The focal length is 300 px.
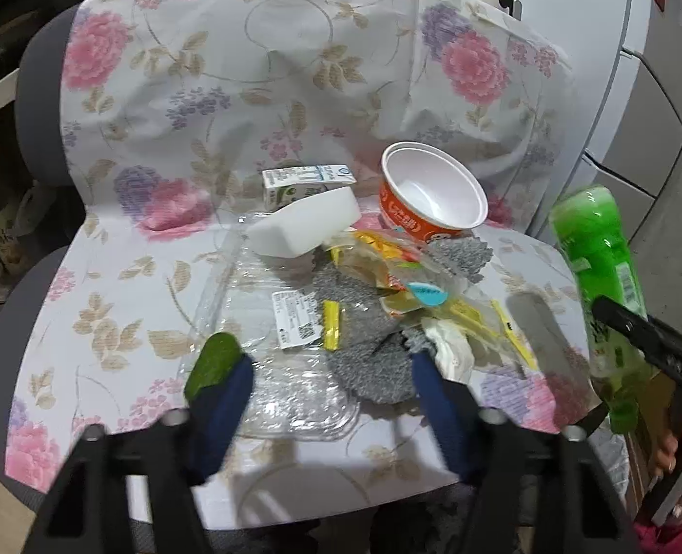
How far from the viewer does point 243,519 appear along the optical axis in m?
0.144

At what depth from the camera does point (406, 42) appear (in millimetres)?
280

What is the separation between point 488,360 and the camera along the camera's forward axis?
261mm

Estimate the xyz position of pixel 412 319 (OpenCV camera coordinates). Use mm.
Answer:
(50, 29, 204)

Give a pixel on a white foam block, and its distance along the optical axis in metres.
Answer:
[304, 228], 0.216 metres

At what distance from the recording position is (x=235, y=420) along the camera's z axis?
8.8 centimetres

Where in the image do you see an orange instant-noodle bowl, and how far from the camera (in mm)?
(431,199), 418 mm

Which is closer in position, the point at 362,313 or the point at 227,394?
the point at 227,394

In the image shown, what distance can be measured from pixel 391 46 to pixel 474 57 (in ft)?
0.419

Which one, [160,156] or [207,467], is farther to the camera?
[160,156]

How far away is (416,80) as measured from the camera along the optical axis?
0.311 meters

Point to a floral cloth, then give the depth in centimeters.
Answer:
(138,297), 26.5 centimeters

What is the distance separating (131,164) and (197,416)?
0.359m

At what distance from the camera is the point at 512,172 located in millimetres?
413

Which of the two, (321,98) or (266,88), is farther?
(321,98)

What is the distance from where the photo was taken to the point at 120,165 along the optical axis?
0.285m

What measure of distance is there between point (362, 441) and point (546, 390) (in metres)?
0.201

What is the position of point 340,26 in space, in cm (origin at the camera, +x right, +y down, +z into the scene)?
(0.2, -28.4, 25.2)

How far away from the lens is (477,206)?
1.153ft

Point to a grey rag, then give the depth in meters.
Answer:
[368, 346], 0.195 meters

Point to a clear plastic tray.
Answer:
[280, 346]

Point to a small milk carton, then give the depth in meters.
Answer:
(304, 182), 0.333 meters
